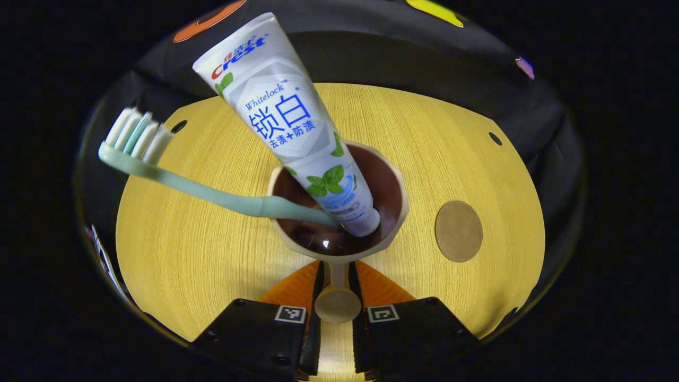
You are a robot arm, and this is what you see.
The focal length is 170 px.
Q1. the camera and pixel (446,164) more than 0.4 meters apart?
A1. No

Q2. What distance is there between pixel (262,149) and pixel (441,283)? Round it.
A2. Somewhere around 0.32 meters.

Q3. pixel (262,149) vs pixel (222,249), which is further away
A3. The more distant is pixel (262,149).

